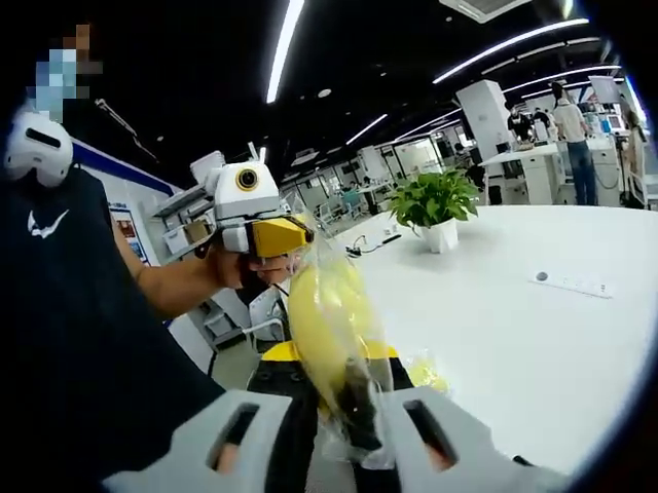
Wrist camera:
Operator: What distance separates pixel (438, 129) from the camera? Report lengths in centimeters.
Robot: 488.3
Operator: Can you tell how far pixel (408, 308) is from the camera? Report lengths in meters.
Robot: 0.575
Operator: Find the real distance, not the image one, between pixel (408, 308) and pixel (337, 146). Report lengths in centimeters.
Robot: 599.2
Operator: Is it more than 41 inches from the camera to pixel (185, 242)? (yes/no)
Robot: yes
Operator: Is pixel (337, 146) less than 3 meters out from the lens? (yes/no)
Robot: no
